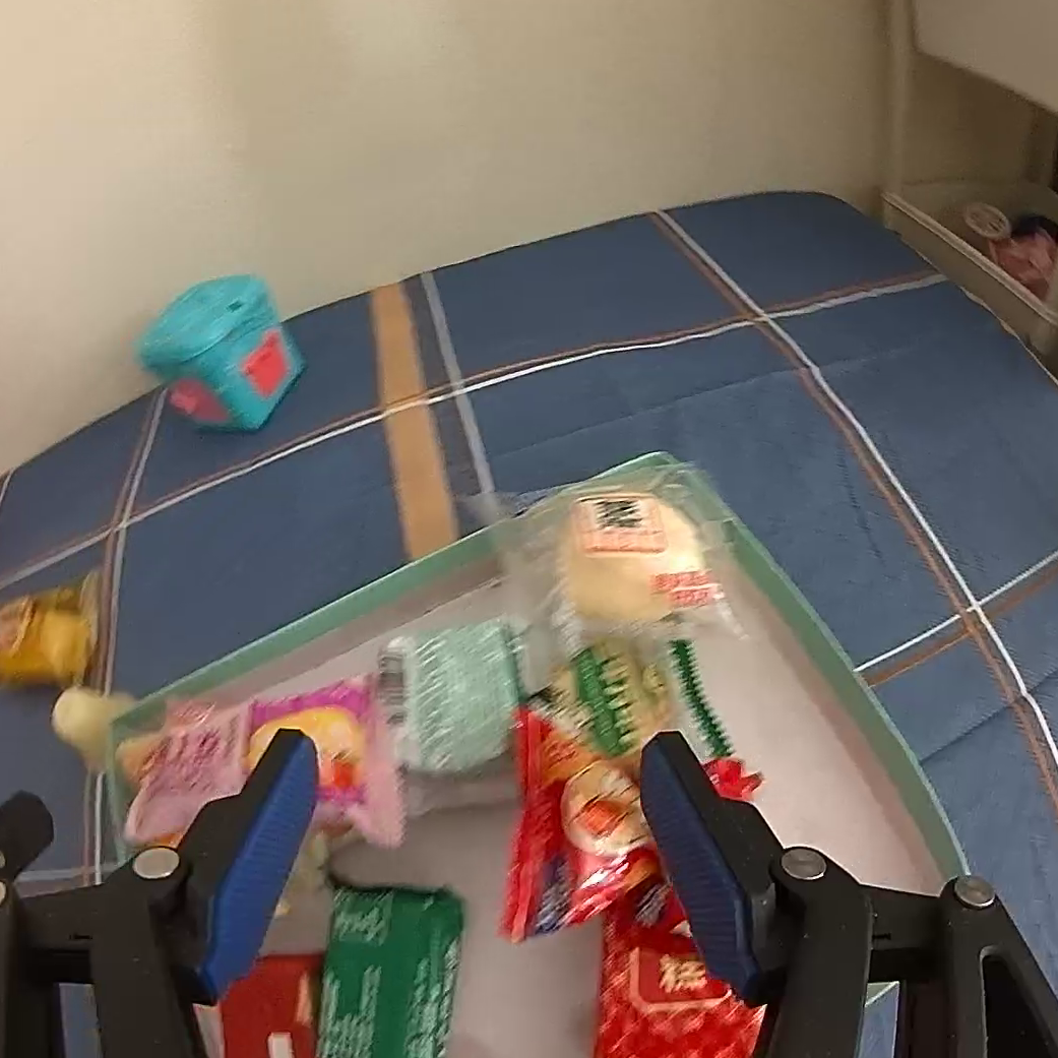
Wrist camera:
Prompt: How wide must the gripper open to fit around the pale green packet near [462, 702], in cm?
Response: 4.8 cm

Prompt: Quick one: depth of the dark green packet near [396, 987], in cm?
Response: 16.9 cm

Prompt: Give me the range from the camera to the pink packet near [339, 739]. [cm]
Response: 19.0 cm

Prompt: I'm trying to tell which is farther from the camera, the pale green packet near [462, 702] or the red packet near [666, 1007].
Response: The pale green packet

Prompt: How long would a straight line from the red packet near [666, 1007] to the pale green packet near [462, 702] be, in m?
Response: 0.120 m

